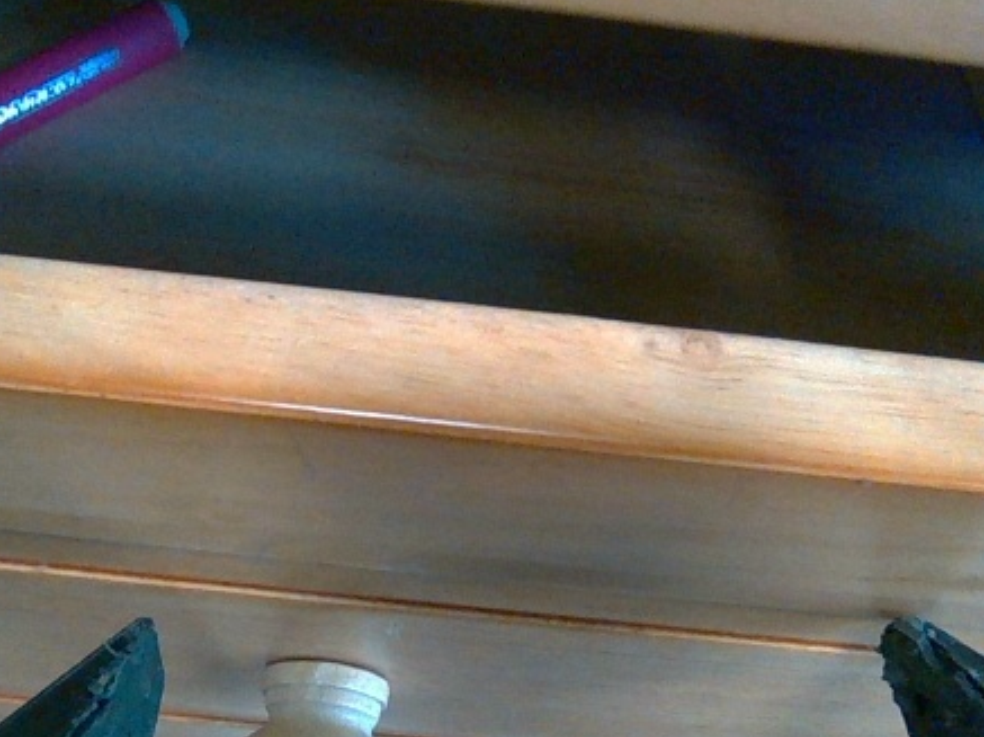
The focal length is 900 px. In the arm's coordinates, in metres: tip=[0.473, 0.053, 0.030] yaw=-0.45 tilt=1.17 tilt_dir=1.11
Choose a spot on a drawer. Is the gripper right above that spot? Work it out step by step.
Drawer: at (620, 542)
Going straight down, the gripper lands at: (510, 640)
Error right in the picture: about 0.008 m
Error up in the picture: about -0.001 m
Picture right, in the arm's axes = (cos(yaw), sin(yaw)) = (cos(-0.45), sin(-0.45)) = (0.900, -0.435)
Picture up, in the arm's axes = (-sin(yaw), cos(yaw)) = (0.435, 0.900)
Move = error right * picture right + error up * picture up = 0.008 * (0.900, -0.435) + (-0.001) * (0.435, 0.900) = (0.007, -0.004) m
Target = tip + move = (0.473, 0.053) + (0.007, -0.004) = (0.480, 0.049) m
Distance to move = sqrt(0.007^2 + (-0.004)^2) = 0.008 m
Lined up (within 0.02 m)? 0.008 < 0.02, so yes
